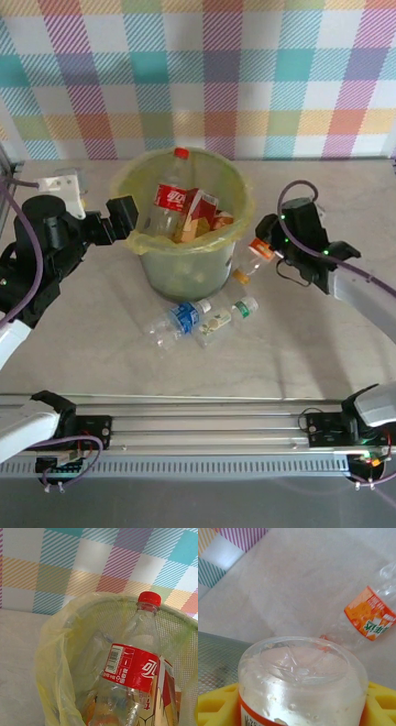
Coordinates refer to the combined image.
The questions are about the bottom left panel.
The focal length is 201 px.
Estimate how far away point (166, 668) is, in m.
0.296
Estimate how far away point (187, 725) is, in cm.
32.7
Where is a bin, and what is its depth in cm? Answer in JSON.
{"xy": [52, 671], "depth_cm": 17.2}
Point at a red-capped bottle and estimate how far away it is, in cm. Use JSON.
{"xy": [134, 667], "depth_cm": 23.3}
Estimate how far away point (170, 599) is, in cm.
69.9
